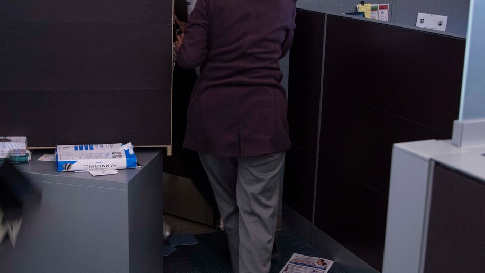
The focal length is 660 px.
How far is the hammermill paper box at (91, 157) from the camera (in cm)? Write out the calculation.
Endpoints: (55, 159), (135, 155)
True size ≈ 28.3 cm
Size in pixels = √((135 - 55)² + (159 - 155)²) = 80 px
Distance = focal length · true size / size in pixels = 660 · 28.3 / 80 = 233.5 cm
